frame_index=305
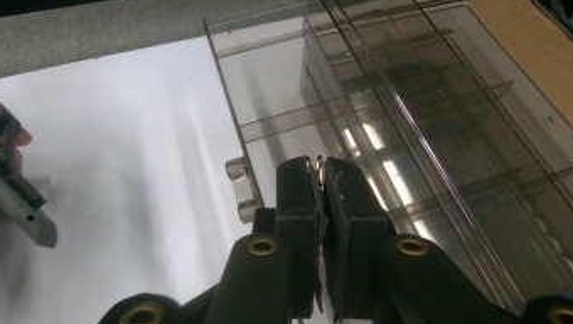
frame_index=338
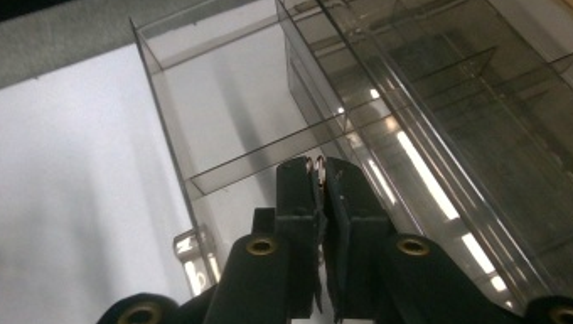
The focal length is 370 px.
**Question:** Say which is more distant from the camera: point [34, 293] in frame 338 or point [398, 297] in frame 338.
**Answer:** I'd go with point [34, 293] in frame 338.

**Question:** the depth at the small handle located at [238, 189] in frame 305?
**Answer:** I'd say 18.8cm.

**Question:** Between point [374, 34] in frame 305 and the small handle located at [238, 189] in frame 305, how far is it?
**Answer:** Roughly 15.9cm in a straight line.

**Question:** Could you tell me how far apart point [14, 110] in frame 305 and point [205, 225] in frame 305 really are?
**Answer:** Close to 19.7cm.

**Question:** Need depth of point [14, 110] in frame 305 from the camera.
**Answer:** The camera is 30.3cm from point [14, 110] in frame 305.

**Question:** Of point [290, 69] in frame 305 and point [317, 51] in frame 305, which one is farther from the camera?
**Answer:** The more distant is point [290, 69] in frame 305.

